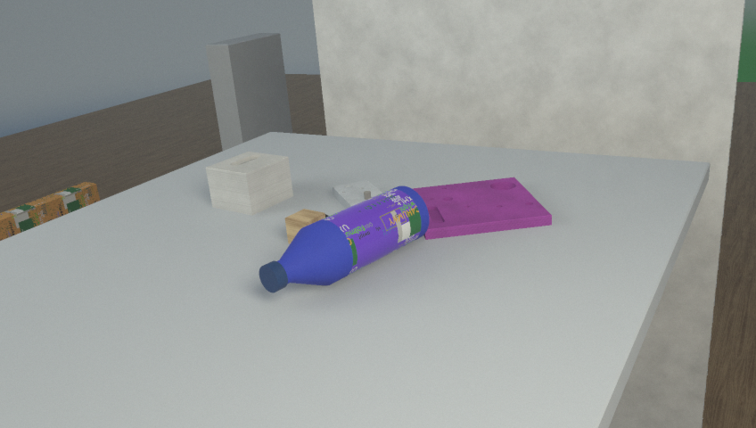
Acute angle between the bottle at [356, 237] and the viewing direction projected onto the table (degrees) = 44
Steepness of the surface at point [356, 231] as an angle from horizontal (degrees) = 51
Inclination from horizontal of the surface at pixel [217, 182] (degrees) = 90
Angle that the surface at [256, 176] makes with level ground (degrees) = 90
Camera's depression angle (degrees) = 21
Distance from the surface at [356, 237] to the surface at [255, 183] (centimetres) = 29
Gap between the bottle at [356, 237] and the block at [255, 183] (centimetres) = 21
